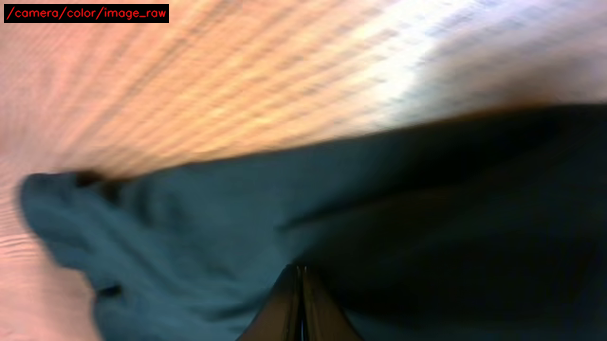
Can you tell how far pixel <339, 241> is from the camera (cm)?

13.0 cm

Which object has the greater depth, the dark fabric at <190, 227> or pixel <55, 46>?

pixel <55, 46>

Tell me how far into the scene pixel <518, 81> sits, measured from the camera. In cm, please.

9.8 cm

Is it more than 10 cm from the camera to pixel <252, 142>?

yes

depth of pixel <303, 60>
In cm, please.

13.1 cm

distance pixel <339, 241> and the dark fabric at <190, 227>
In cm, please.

8.8 cm

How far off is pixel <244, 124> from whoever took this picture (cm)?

15.6 cm

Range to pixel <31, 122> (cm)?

27.2 cm

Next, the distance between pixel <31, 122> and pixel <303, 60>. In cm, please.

28.0 cm

